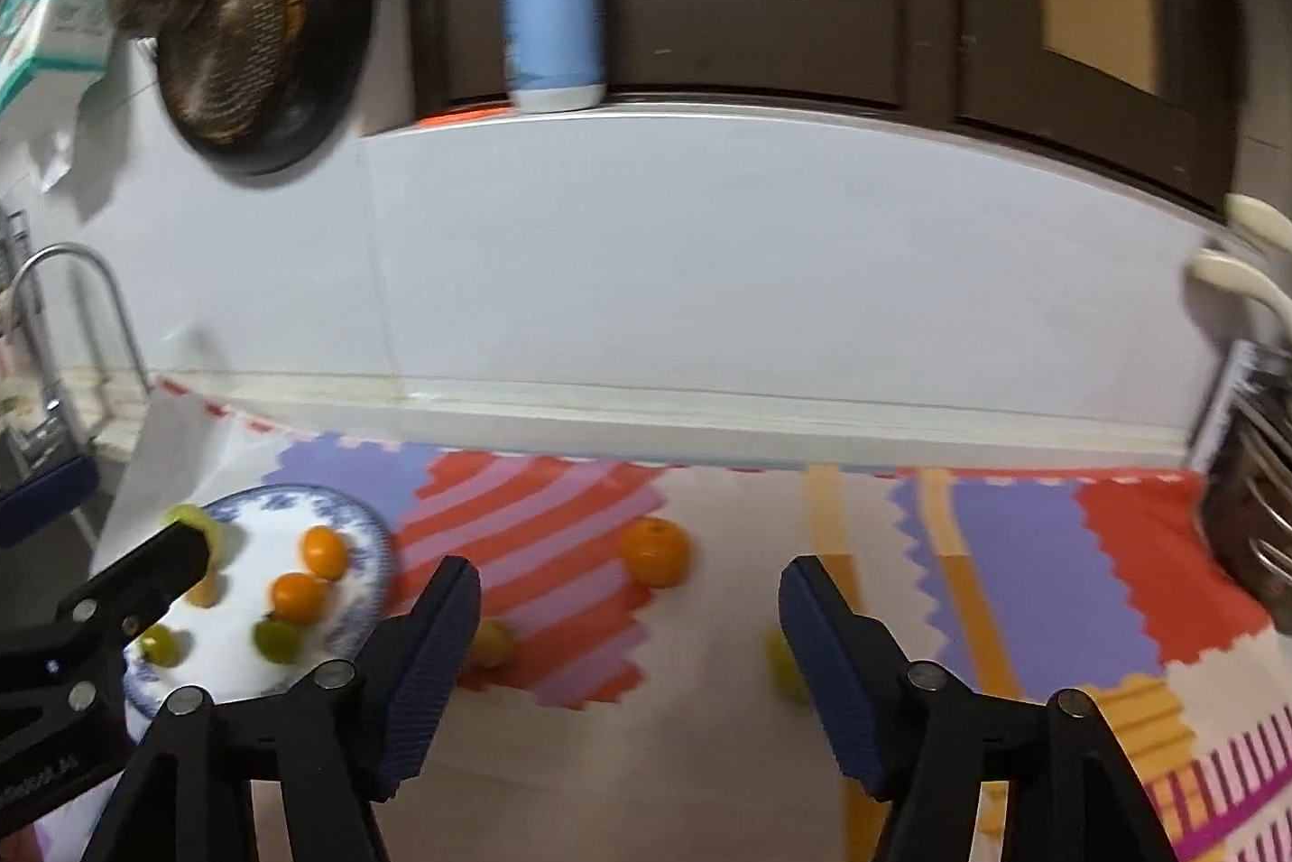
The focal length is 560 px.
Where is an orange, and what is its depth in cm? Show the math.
Position in the image: (654, 548)
Opposite edges: (655, 518), (655, 588)
Apparent size = 588 - 518 = 70 px
Physical size ≈ 4.0 cm
Depth = focal length * physical size / apparent size = 560 * 4.0 / 70 = 32.0 cm
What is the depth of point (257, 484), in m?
0.389
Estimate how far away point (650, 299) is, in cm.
35.3
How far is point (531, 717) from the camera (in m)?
0.238
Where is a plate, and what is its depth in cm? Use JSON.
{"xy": [263, 523], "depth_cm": 33.8}
